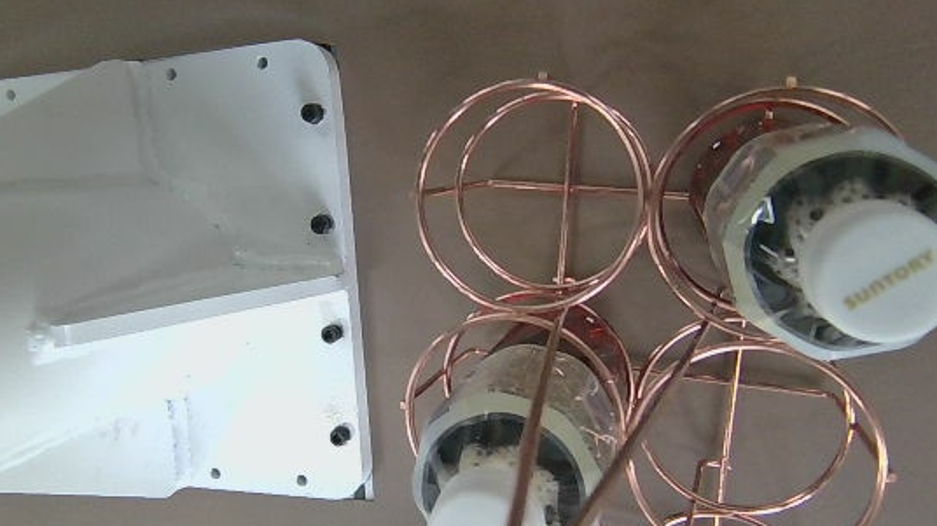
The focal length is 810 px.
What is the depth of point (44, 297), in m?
0.342
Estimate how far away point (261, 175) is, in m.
0.454
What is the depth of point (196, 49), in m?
0.468
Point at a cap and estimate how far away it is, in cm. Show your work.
Pixel: (881, 273)
Endpoints: (842, 328), (918, 214)
Apparent span = √((918 - 842)² + (328 - 214)²) = 137 px
Physical span ≈ 2.9 cm
Distance from the camera = focal length · physical span / apparent span = 810 · 2.9 / 137 = 17.1 cm
